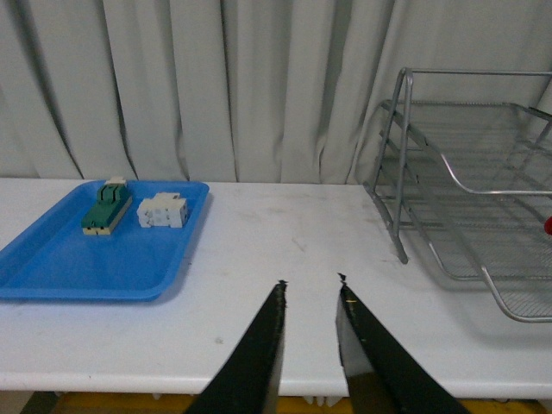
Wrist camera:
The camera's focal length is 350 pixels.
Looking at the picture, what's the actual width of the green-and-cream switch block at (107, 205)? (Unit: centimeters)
5.3 cm
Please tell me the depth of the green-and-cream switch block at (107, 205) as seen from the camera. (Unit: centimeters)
59.7 cm
